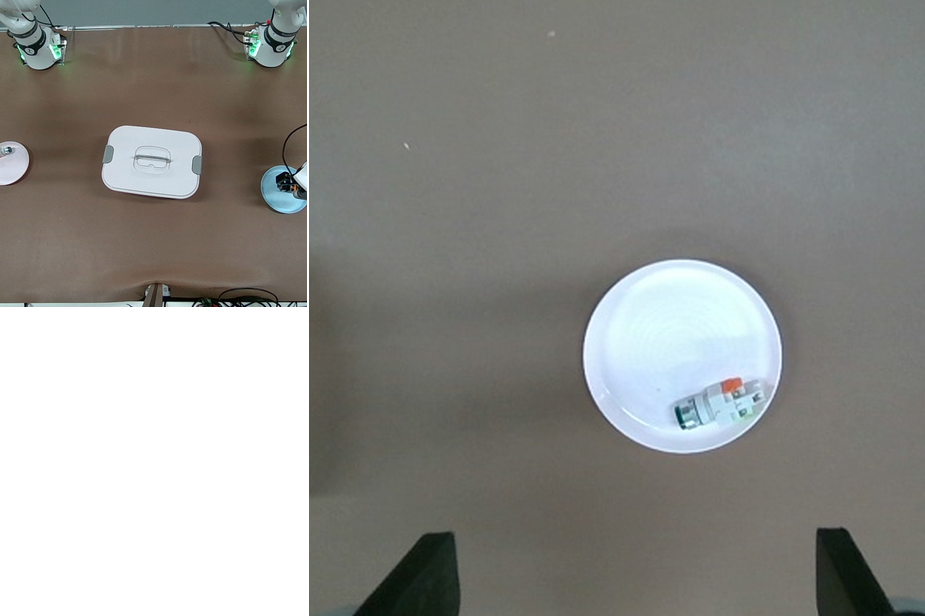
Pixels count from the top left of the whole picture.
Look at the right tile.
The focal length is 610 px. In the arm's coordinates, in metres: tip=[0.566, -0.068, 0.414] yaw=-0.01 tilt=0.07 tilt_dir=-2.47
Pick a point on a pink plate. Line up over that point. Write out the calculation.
Pink plate: at (673, 333)
Where the gripper would land: (686, 311)
Offset right in the image ~ -0.012 m
Offset up in the image ~ -0.020 m
Image right, in the arm's axes = (cos(yaw), sin(yaw)) = (cos(-0.01), sin(-0.01)) = (1.000, -0.010)
Image up, in the arm's axes = (-sin(yaw), cos(yaw)) = (0.010, 1.000)
Move = offset right * image right + offset up * image up = -0.012 * (1.000, -0.010) + (-0.020) * (0.010, 1.000) = (-0.012, -0.020) m
New position = tip + move = (0.566, -0.068) + (-0.012, -0.020) = (0.554, -0.088) m
Distance to move = sqrt((-0.012)**2 + (-0.020)**2) = 0.023 m
Lined up to begin with (within 0.02 m)? 0.023 >= 0.02, so no
